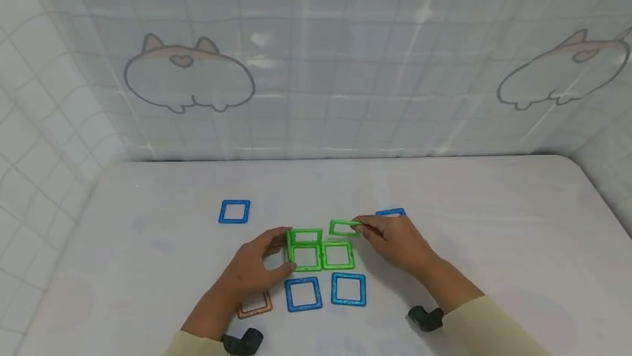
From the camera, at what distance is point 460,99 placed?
0.622 meters

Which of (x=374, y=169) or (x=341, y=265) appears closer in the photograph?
(x=341, y=265)

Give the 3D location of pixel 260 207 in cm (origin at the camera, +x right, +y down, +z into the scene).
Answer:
(-10.8, 6.3, 68.5)

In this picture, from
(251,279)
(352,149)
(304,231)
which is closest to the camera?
(251,279)

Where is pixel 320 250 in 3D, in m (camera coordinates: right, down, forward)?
(0.007, 0.140, 0.634)

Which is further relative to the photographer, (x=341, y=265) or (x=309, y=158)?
(x=309, y=158)

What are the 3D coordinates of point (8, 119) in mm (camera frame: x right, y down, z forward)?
(-417, -87, 449)

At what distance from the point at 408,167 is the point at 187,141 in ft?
1.514

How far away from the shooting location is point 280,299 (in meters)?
0.578

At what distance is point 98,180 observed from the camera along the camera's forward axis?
722mm

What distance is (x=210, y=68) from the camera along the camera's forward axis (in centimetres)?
52.7

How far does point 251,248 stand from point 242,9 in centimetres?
39.0

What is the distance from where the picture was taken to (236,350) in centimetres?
50.6

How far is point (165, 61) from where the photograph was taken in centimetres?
51.1

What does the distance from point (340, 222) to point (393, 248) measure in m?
0.108

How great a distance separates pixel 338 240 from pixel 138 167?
46.7 centimetres

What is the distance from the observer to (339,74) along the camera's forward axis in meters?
0.554

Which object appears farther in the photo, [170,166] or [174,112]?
[170,166]

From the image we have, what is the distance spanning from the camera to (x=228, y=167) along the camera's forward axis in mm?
750

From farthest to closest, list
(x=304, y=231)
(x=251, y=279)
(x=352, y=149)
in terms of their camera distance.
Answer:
1. (x=352, y=149)
2. (x=304, y=231)
3. (x=251, y=279)

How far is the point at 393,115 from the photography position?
0.645 metres

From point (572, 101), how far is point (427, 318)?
1.631 ft

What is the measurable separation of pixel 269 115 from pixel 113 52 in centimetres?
27.0
